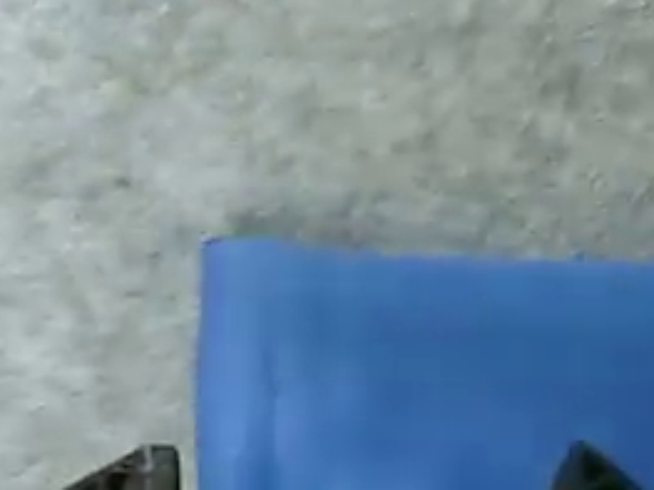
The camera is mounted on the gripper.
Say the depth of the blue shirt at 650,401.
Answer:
About 16.1 cm from the camera.
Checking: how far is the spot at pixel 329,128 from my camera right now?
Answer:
Approximately 16.2 cm.
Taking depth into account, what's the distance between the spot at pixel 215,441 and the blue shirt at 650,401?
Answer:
6.0 cm
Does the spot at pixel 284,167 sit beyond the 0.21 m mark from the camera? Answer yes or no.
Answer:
no
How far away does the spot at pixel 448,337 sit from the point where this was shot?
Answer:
About 15.7 cm from the camera.
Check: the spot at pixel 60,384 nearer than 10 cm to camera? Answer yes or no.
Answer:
no
